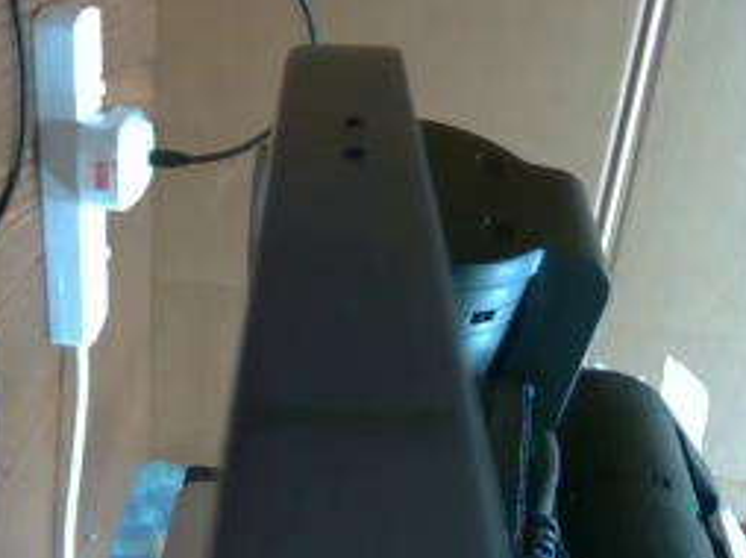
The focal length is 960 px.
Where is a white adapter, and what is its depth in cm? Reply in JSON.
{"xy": [92, 142], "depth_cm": 53.0}
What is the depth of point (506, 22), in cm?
84.5
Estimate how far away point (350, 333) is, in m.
0.08
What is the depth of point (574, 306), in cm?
20.7
